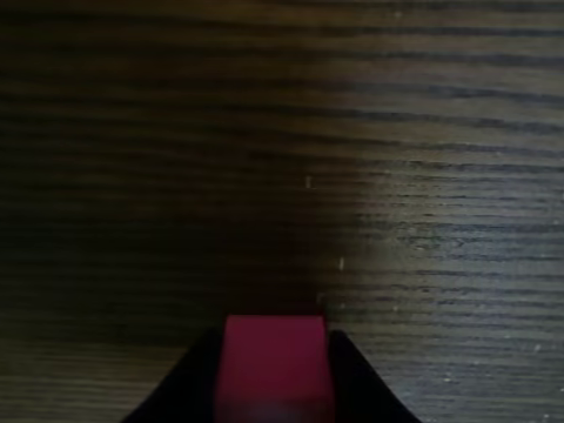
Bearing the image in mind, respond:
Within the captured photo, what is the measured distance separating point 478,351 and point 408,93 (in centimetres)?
7.4

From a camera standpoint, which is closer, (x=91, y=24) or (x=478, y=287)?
(x=91, y=24)

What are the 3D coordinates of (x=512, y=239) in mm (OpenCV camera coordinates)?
(57, 7, 95)

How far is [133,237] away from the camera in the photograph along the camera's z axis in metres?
0.095

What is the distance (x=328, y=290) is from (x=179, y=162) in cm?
5.0

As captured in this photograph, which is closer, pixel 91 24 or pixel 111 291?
pixel 91 24

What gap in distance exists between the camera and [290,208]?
0.092 metres

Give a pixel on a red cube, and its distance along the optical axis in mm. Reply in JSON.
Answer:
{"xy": [273, 360], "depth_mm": 87}

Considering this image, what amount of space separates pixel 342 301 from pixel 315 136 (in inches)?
1.73

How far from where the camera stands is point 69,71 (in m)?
0.081

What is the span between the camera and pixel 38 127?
0.085m

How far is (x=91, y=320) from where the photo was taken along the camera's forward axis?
0.339ft

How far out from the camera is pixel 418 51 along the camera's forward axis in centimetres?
8.0

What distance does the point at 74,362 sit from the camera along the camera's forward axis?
0.109 m

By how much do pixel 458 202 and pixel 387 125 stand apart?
0.026 metres

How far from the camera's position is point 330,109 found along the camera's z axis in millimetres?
84

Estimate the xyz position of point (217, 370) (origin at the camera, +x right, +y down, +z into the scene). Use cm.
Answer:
(-1.3, 3.3, 7.9)
